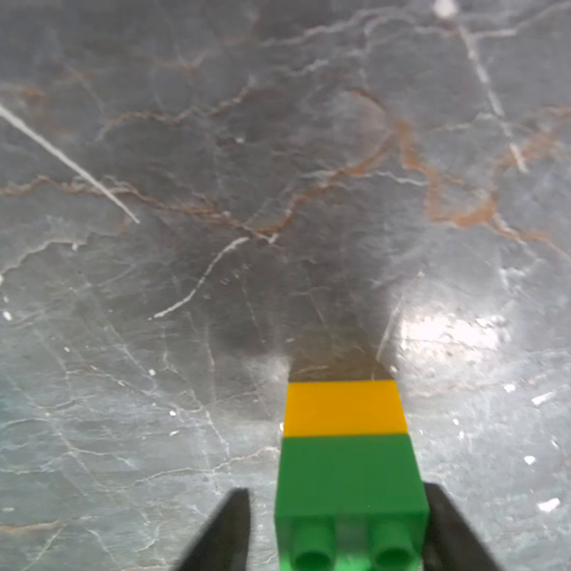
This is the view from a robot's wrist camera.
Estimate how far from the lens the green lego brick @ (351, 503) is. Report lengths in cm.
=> 7.6 centimeters, roughly.
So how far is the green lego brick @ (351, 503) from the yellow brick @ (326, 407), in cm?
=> The distance is about 2.6 centimeters.
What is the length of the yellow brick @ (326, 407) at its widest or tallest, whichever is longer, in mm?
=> Probably 31 millimeters.
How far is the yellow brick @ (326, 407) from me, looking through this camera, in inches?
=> I'd say 3.9 inches.
